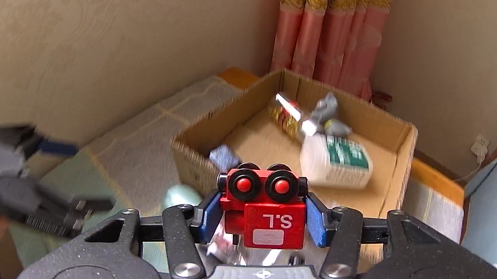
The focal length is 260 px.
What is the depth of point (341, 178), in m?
0.30
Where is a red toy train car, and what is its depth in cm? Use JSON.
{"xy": [263, 207], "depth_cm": 11.4}
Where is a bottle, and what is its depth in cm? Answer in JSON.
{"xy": [332, 161], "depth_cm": 29.1}
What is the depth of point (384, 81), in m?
1.12
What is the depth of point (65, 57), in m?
0.27
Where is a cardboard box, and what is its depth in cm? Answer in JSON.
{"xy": [242, 124], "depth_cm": 39.8}
